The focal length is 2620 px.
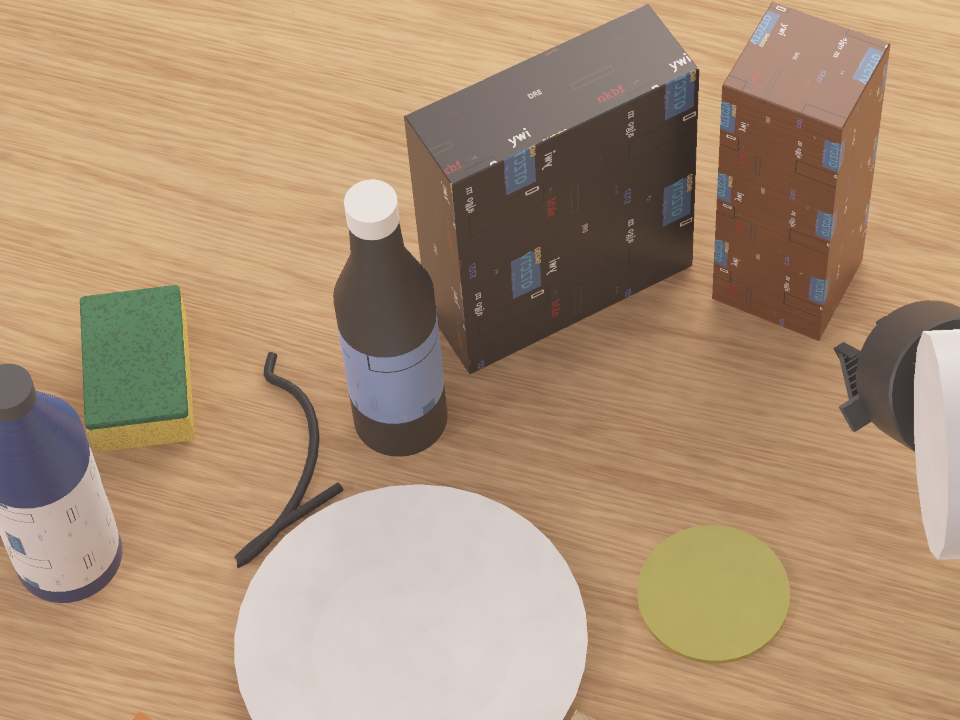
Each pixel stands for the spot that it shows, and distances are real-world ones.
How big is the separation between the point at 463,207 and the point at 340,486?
21.1cm

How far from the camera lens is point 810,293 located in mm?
1643

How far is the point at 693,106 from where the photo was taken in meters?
1.574

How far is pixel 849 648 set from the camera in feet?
5.127

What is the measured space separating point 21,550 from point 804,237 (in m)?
0.508

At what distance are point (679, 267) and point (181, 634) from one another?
404mm

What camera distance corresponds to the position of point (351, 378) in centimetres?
159.6

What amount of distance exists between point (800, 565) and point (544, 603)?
0.521 feet

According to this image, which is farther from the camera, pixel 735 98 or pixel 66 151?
pixel 66 151

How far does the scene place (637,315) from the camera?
1.699m

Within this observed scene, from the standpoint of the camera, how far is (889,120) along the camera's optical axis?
1.776m

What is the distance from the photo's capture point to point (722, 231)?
163.6cm

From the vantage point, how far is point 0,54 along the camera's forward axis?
184.5 cm

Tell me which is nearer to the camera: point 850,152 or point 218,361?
point 850,152

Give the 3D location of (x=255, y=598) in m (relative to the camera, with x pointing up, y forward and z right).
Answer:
(-0.144, 1.583, -0.136)

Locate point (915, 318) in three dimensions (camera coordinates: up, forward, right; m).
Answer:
(0.021, 1.351, 0.225)

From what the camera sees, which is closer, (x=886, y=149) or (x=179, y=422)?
(x=179, y=422)
